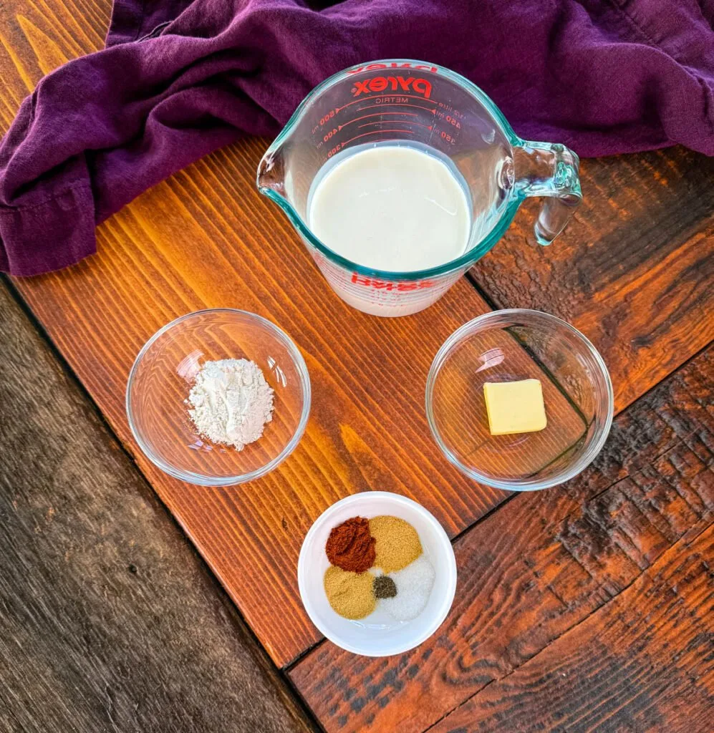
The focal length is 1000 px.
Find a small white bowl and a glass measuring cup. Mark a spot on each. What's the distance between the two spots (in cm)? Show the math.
Small white bowl: at (378, 621), depth ~ 55.1 cm
Glass measuring cup: at (432, 129), depth ~ 52.9 cm
Difference in the image plane ~ 26.9 cm
Depth difference = 55.1 - 52.9 = 2.2 cm
Total distance = sqrt(difference in the image plane**2 + depth difference**2) = sqrt(26.9**2 + 2.2**2) = 27.0 cm
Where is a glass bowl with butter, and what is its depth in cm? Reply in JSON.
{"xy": [520, 399], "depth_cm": 55.3}
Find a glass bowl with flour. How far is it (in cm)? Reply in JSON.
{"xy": [218, 397], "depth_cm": 55.5}
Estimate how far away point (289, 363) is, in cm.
56.5
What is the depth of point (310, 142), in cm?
51.3
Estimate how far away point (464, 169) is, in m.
0.527
